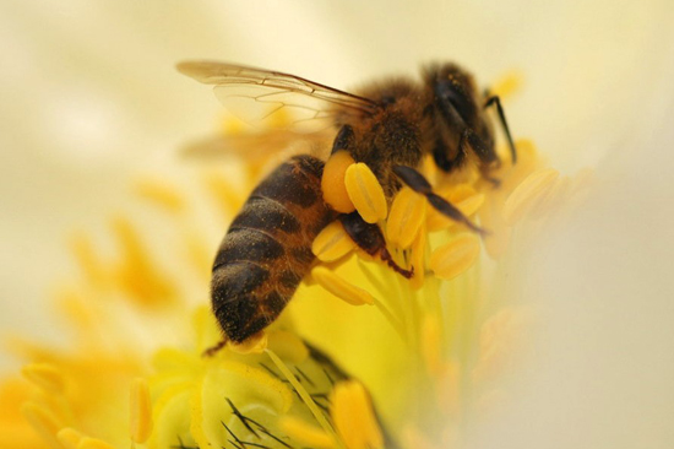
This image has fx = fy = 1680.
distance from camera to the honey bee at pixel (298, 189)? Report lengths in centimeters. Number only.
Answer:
7
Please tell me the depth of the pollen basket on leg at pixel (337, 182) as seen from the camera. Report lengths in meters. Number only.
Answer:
0.07
